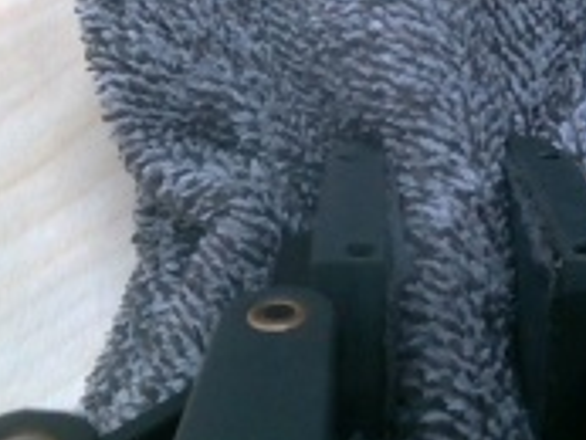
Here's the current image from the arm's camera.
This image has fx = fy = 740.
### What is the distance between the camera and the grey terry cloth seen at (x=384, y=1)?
~8.6 centimeters.

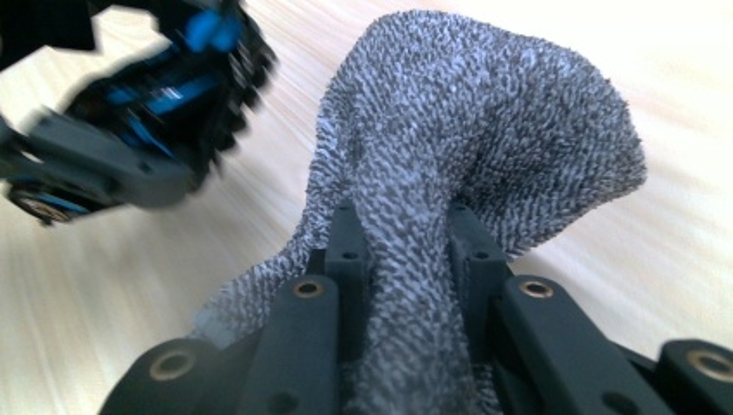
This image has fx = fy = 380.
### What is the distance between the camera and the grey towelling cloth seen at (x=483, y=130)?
~9.2 centimeters.

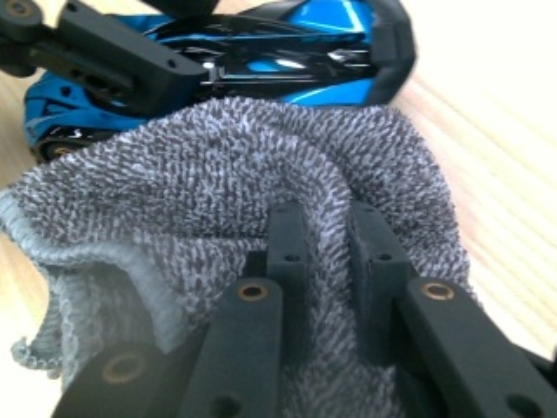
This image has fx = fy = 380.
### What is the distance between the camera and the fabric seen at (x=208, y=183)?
~8.6 centimeters.

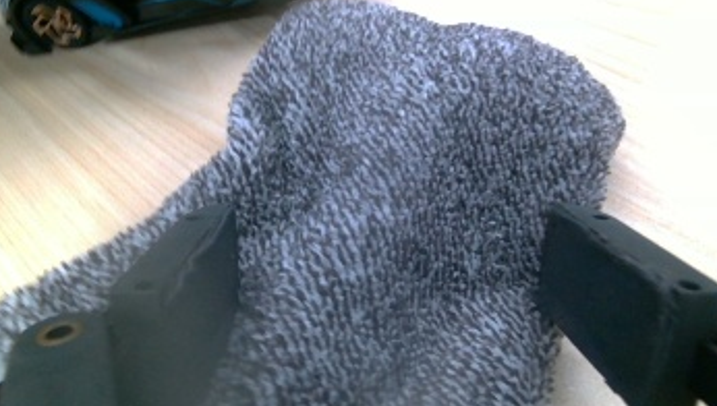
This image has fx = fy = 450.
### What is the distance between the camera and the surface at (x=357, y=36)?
~10.9 centimeters.

